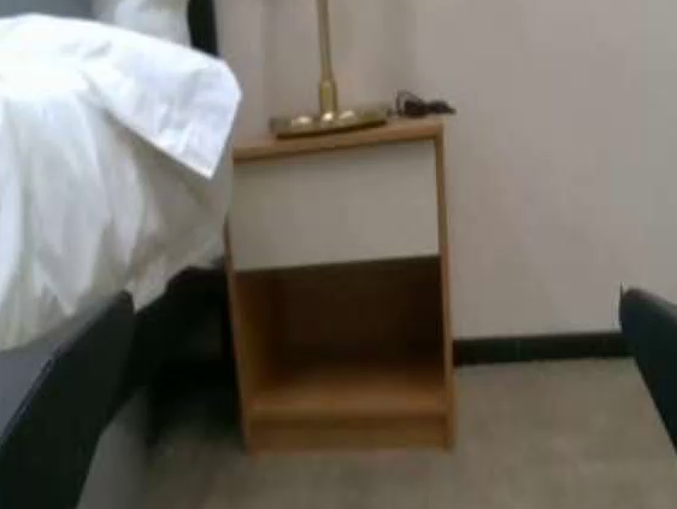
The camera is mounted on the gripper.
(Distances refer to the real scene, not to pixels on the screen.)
The straight-line distance between the spot at (477, 218) and the spot at (230, 35) is 0.62 metres.
The Euclidean distance from the spot at (182, 264) to the spot at (457, 17) measures 0.71 metres.
The difference in camera distance, the spot at (477, 218) minus the spot at (107, 75), is 0.53 metres.
The distance from the camera to the spot at (182, 264) is 0.88 metres.
